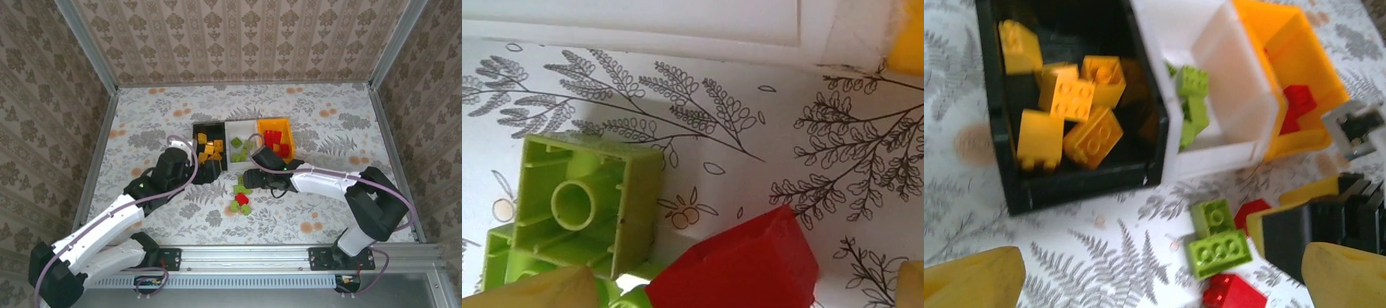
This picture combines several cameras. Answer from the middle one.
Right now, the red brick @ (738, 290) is 0.005 metres from the gripper tips.
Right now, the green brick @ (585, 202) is 0.050 metres from the gripper tips.
